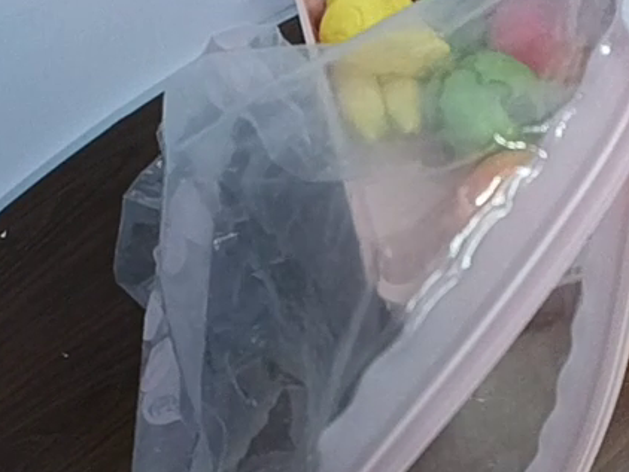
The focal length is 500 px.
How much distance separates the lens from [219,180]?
0.730 ft

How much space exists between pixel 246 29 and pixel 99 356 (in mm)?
326

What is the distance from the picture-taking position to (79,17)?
37.3 cm

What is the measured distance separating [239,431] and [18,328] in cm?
27.5

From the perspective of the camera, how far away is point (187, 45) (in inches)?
17.87

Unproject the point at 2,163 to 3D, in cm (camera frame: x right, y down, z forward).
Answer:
(-30.8, -7.9, 42.9)

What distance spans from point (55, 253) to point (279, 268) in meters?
0.275

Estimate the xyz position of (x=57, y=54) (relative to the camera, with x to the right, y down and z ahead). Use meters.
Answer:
(-0.225, -0.165, 0.386)

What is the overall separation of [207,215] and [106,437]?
0.195 meters

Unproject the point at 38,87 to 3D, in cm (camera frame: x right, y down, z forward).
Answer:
(-25.0, -14.1, 39.8)

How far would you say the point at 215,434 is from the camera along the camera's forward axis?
0.646 feet

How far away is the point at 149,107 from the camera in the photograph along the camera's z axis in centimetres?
43.9

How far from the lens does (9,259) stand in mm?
399

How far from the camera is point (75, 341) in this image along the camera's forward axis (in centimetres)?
34.5

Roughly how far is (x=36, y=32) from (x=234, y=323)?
331 mm

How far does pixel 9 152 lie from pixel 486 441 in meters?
0.473

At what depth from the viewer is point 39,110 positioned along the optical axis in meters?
0.415

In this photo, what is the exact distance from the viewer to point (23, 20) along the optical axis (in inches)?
13.58
